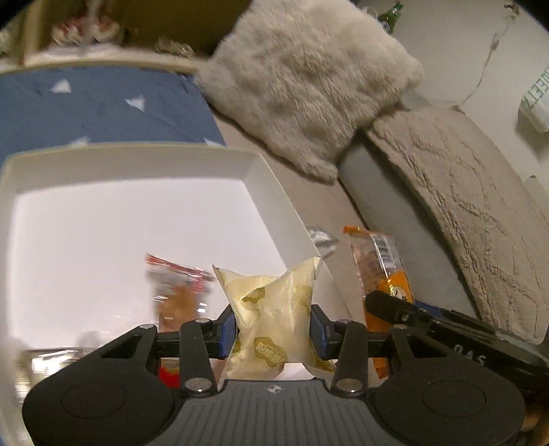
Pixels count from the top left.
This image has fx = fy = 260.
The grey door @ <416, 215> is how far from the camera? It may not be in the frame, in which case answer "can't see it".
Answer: can't see it
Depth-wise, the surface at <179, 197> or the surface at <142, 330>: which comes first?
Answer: the surface at <142, 330>
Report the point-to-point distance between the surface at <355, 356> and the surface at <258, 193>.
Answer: 0.291 m
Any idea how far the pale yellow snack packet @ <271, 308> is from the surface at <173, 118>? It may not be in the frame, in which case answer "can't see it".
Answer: 0.353 m
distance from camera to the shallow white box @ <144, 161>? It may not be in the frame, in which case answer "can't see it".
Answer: 0.255 m
